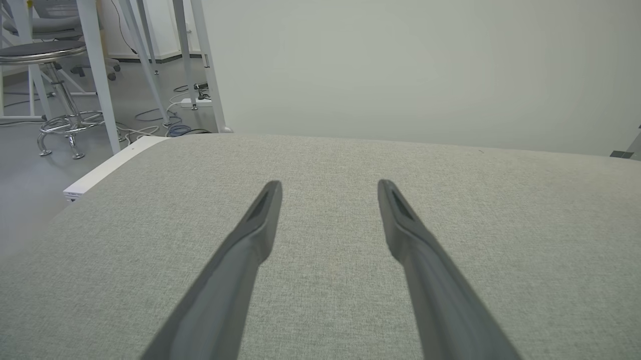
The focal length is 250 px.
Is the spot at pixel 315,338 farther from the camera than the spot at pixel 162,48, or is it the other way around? spot at pixel 162,48
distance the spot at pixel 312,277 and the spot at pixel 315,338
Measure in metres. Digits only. 0.050
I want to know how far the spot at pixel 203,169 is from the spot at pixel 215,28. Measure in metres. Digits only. 0.445
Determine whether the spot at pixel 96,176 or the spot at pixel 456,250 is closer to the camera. spot at pixel 456,250
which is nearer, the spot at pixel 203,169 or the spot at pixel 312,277 spot at pixel 312,277
